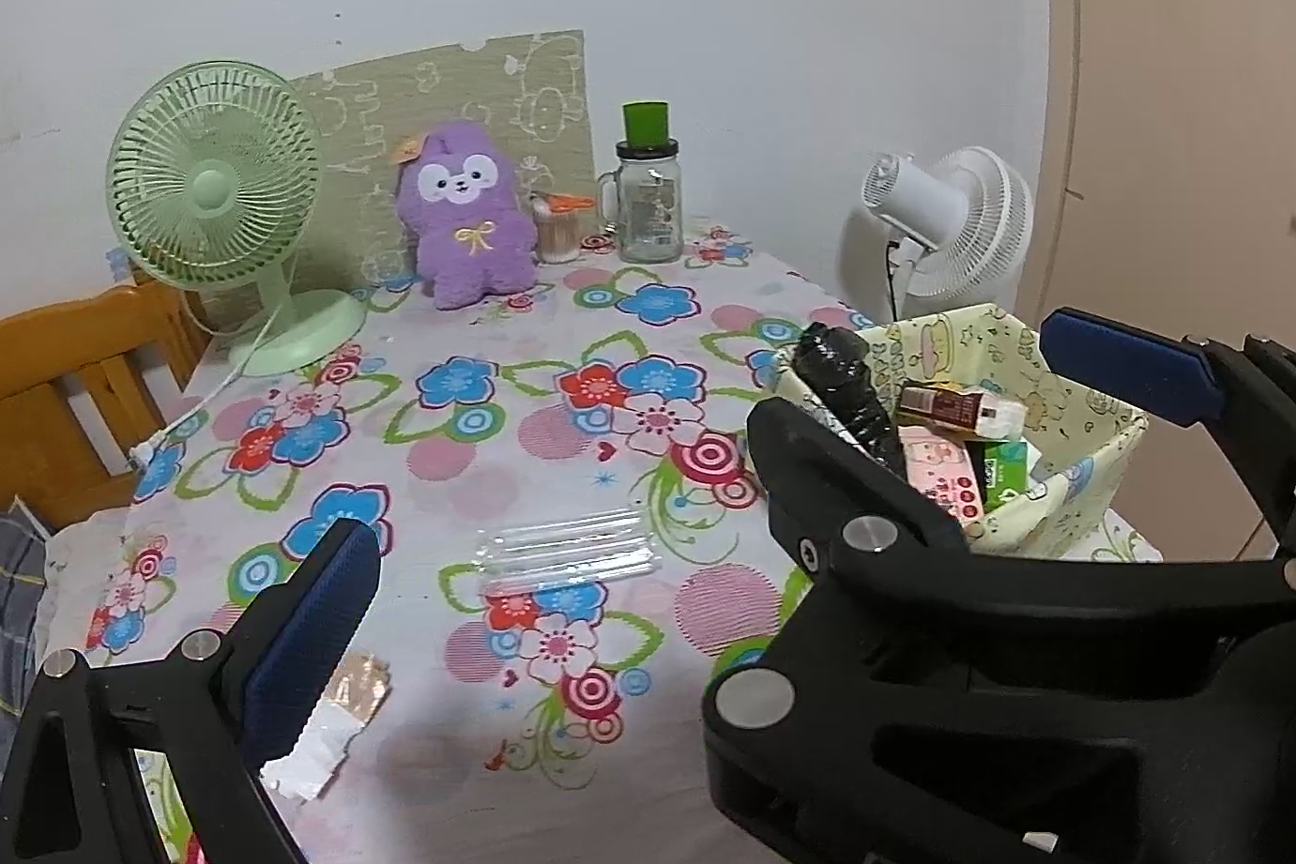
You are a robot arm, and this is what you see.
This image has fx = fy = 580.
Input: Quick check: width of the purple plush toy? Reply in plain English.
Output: Looks like 5 inches.
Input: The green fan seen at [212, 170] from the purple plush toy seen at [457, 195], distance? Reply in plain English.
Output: Estimated: 11 inches.
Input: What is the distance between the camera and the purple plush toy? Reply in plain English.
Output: 24 inches or so.
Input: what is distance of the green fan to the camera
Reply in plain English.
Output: The green fan sits about 15 inches away.
